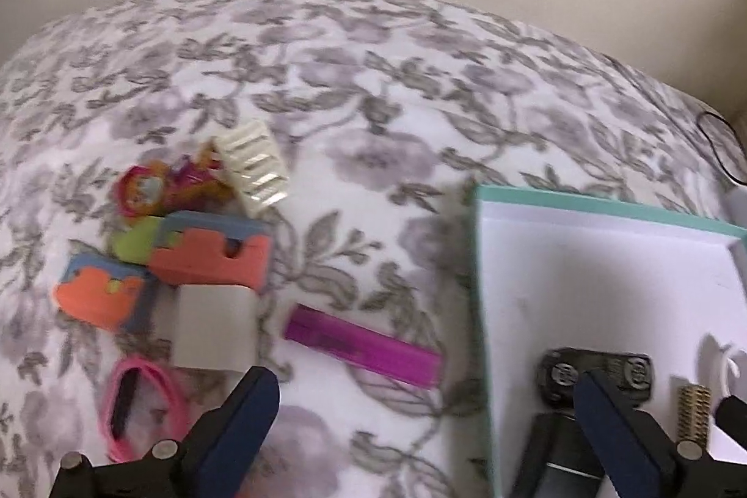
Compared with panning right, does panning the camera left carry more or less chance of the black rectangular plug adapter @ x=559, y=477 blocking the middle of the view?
less

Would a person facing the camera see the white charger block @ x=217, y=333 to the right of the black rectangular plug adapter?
yes

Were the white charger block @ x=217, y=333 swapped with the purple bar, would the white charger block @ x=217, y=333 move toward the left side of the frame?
no

